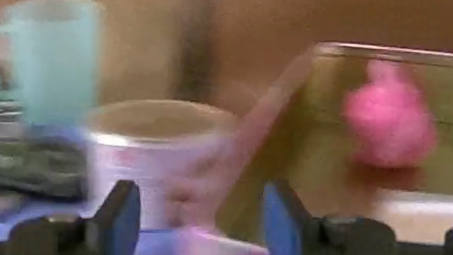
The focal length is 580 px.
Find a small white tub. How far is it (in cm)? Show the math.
Location: (157, 161)
Edge pixels: (89, 128), (191, 172)
Size in pixels = sqrt((191 - 89)^2 + (172 - 128)^2) = 111 px
True size ≈ 6.2 cm
Depth = focal length * true size / size in pixels = 580 * 6.2 / 111 = 32.4 cm
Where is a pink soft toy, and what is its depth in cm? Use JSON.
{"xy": [390, 126], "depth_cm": 37.1}
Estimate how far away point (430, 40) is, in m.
0.503
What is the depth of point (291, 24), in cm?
51.7
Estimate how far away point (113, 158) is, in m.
0.311
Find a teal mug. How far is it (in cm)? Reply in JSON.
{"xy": [56, 60], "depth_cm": 48.5}
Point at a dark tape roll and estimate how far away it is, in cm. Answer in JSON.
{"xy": [29, 165], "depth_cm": 34.1}
